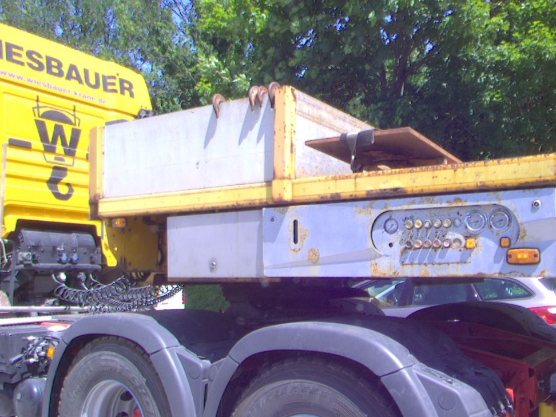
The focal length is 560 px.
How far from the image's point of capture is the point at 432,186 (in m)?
2.06

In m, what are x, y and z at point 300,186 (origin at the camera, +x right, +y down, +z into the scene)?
(0.10, -0.09, 2.34)

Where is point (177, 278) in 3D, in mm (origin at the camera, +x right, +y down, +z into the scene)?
(-616, 423, 3556)

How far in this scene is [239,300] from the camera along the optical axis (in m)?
3.10

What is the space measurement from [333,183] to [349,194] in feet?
0.30

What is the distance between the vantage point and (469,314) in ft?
12.2

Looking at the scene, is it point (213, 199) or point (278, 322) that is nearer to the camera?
point (213, 199)

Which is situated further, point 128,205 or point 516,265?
point 128,205

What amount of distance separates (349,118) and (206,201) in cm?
76

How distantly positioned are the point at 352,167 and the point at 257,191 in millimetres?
466

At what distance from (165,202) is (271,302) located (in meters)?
1.03

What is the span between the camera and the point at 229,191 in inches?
102

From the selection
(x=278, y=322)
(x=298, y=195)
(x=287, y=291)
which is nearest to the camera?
(x=298, y=195)

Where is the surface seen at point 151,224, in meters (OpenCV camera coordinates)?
(-0.68, 0.09, 3.19)

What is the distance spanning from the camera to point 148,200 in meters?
2.93

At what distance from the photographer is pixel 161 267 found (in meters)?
3.55

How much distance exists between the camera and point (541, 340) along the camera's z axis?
344 centimetres

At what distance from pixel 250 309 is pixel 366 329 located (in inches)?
42.4

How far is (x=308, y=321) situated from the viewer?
356 centimetres

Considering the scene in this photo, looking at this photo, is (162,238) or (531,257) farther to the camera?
(162,238)

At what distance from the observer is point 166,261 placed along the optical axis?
11.9 feet

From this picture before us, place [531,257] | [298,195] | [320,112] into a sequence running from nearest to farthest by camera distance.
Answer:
[531,257], [298,195], [320,112]

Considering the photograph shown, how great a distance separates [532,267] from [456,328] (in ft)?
5.33
